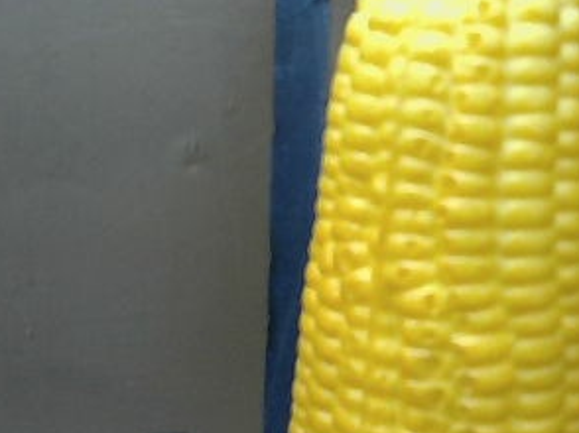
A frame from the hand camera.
From the viewpoint of this photo, the spot at pixel (296, 329) is 17.6 cm away.
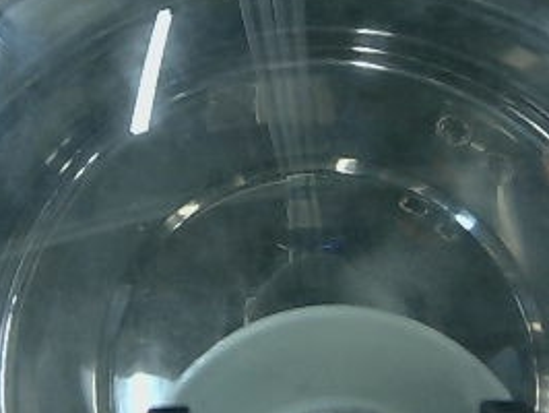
From the viewpoint of this photo, the spot at pixel (364, 234) is 28.4 cm away.
